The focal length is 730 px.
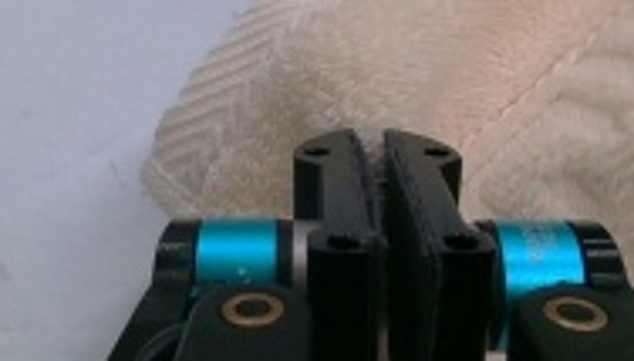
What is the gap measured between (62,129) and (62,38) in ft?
0.09

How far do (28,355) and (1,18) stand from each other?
0.303 feet

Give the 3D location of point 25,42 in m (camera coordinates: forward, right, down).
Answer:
(0.186, -0.076, -0.036)

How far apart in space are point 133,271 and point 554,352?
0.11m

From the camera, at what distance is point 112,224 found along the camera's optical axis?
0.16 metres

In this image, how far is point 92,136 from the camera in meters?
0.17

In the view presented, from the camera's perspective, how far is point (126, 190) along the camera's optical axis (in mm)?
166

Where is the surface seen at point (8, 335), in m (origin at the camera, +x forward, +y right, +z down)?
(0.149, -0.063, 0.032)

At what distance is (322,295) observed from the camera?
0.268 feet

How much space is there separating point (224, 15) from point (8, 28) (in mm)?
56

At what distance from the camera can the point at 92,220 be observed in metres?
0.16

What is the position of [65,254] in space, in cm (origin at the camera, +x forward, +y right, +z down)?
(15.8, -5.5, 1.6)

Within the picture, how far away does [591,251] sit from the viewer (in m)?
0.08

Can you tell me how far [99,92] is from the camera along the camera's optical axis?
0.589 feet

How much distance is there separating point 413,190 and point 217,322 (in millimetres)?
34

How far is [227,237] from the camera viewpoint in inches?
3.39

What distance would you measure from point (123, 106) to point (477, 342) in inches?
4.79

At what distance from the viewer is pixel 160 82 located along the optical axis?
7.17 inches
